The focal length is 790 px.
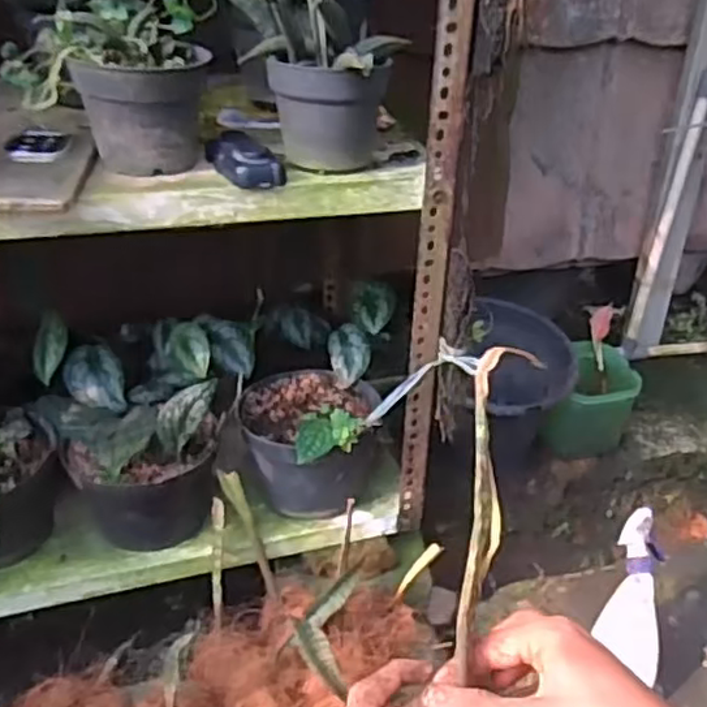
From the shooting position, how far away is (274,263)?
4.035 ft

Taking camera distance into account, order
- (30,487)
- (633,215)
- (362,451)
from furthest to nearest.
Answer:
(633,215) → (362,451) → (30,487)

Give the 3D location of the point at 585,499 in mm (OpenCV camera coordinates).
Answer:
(425, 267, 1394)

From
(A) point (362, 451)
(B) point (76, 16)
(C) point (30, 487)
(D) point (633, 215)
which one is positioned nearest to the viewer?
(B) point (76, 16)

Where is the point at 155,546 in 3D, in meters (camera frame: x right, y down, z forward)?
(-0.235, 0.235, 0.971)

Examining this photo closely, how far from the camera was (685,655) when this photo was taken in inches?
40.43

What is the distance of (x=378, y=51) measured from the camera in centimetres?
76.7

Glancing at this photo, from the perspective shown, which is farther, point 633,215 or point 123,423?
point 633,215

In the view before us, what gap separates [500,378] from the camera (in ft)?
4.874

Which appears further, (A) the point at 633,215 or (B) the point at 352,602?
(A) the point at 633,215

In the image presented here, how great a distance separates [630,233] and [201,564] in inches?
39.72

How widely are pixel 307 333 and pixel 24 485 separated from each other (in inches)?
15.89

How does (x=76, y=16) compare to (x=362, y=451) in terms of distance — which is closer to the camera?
(x=76, y=16)

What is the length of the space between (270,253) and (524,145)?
0.469m

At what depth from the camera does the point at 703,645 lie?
3.414 feet

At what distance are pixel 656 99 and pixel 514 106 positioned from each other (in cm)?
26.4

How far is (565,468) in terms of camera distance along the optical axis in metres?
1.372

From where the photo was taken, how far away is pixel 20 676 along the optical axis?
1.152 metres

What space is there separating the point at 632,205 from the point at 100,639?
116.7 centimetres

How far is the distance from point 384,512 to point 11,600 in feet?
1.449

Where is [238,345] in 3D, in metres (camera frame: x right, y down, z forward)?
(-0.140, -0.007, 1.014)

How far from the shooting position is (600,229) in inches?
57.56

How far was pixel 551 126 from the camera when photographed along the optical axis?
1318 millimetres
